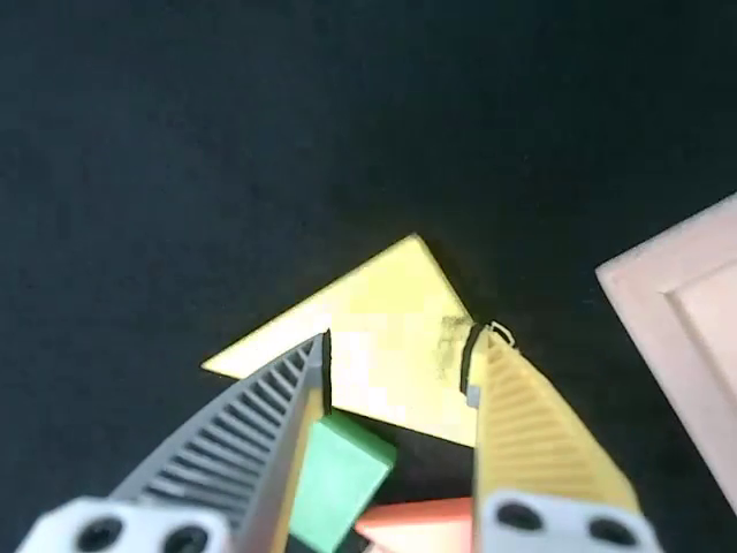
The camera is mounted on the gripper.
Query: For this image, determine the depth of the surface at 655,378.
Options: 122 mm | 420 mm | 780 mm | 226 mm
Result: 122 mm
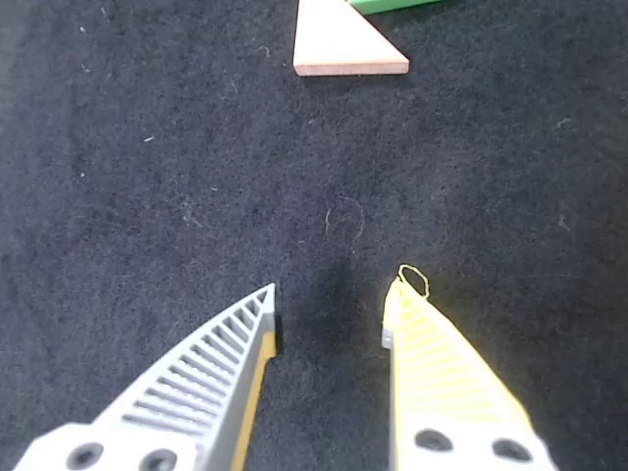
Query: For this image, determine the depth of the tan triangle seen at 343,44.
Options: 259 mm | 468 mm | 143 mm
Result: 143 mm
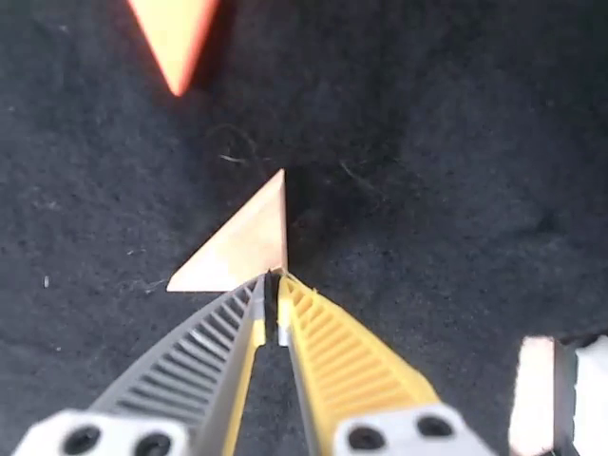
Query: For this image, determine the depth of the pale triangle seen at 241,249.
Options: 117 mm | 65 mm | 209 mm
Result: 117 mm
